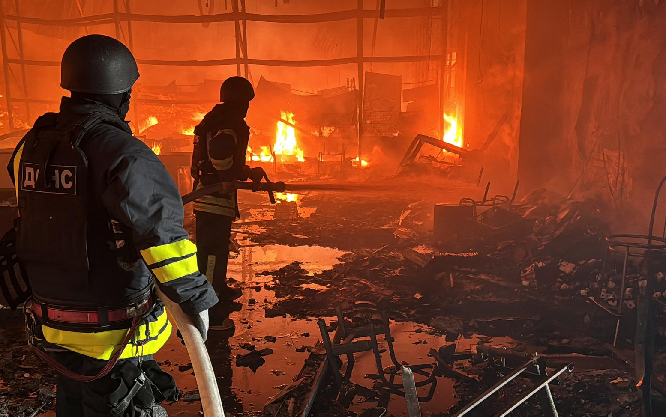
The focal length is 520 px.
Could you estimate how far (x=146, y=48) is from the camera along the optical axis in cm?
1867

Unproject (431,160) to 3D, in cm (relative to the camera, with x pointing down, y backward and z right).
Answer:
(-127, -1384, 258)

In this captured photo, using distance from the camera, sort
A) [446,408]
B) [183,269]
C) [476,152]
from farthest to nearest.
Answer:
[476,152]
[446,408]
[183,269]

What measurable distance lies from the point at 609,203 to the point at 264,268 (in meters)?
4.59

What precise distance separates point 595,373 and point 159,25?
60.5 feet

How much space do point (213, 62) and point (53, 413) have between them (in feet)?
44.3

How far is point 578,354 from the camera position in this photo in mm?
4010

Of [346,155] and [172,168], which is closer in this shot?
[172,168]

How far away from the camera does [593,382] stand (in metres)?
3.49

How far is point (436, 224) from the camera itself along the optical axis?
725cm

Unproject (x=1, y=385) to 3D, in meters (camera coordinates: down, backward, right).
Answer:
(1.19, -3.47, -2.22)

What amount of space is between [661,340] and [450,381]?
199 cm

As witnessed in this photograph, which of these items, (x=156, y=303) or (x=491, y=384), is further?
(x=491, y=384)

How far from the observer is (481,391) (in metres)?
3.37

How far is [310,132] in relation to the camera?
654 inches

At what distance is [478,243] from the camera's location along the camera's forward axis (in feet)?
22.8

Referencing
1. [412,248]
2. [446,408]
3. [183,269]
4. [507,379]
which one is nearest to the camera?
[183,269]

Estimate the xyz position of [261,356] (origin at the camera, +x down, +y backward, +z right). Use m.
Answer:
(1.14, -3.99, -0.55)

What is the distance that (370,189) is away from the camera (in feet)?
21.6

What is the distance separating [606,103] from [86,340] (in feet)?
23.3

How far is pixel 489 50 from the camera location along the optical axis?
11490mm

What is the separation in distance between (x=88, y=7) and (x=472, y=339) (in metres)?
17.9

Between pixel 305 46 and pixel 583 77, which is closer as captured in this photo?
pixel 583 77
